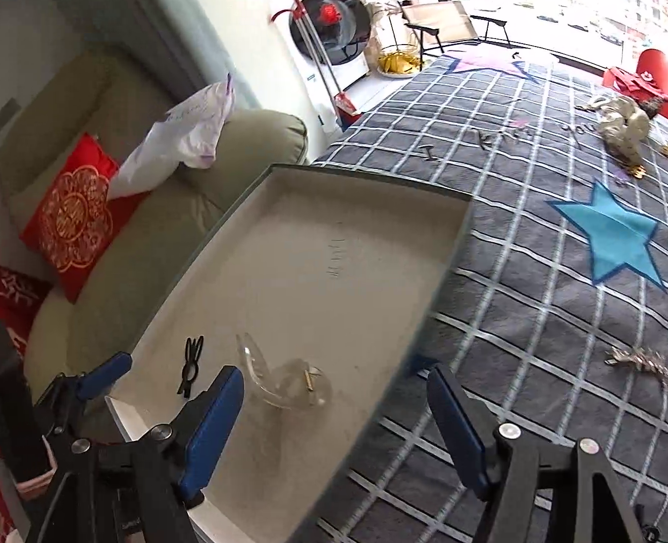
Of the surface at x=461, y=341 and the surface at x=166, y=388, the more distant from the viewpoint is the surface at x=166, y=388.
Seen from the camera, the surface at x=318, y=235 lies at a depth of 27 cm.
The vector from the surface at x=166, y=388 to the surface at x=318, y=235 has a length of 19 cm.
